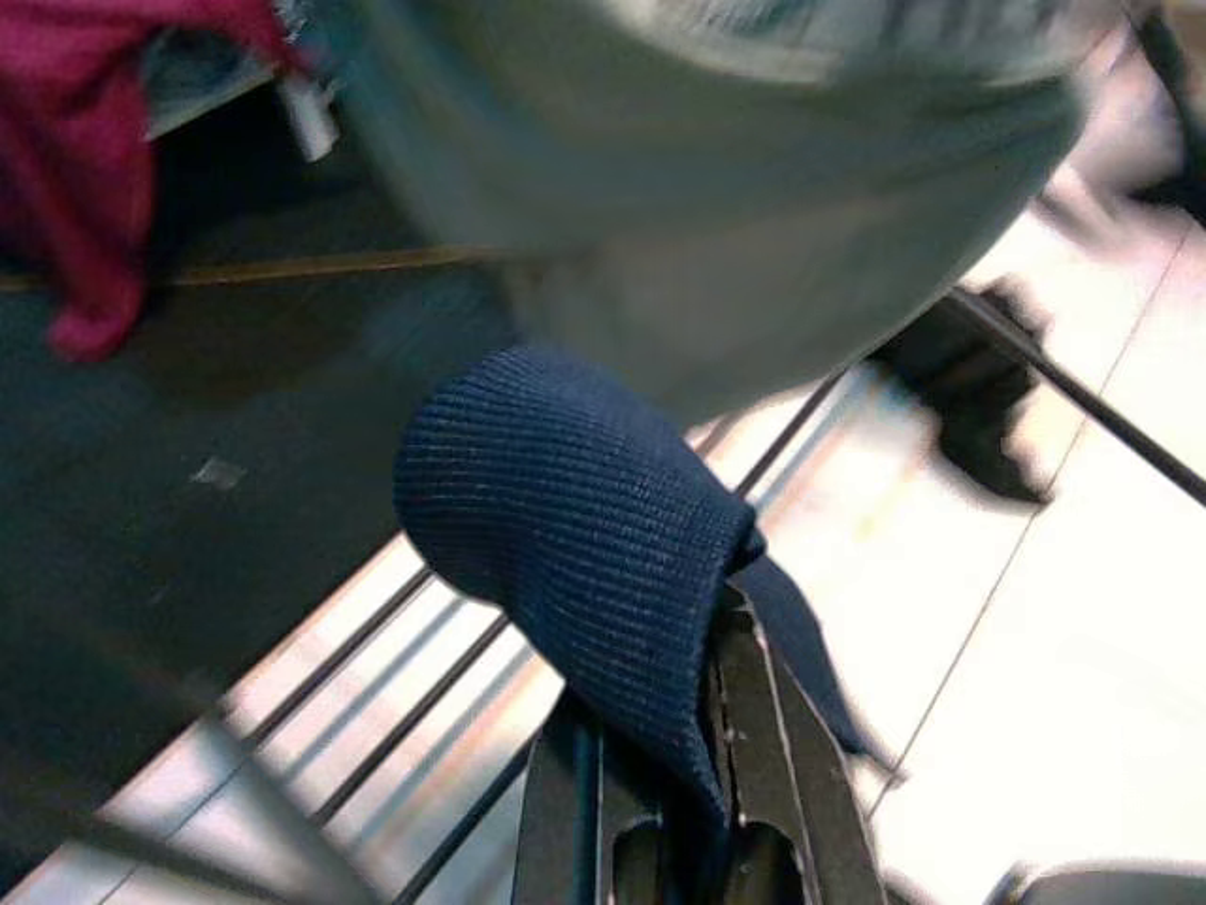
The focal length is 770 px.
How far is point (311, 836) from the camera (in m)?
0.784
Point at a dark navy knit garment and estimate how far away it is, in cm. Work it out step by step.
Location: (551, 494)
Edge pixels: (561, 672), (723, 488)
Span in the image = √((723 - 561)² + (672 - 488)²) = 245 px
Physical span ≈ 2.4 cm
Distance from the camera = focal length · physical span / span in the image = 770 · 2.4 / 245 = 7.5 cm
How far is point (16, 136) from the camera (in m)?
1.023
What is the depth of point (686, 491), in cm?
7.5
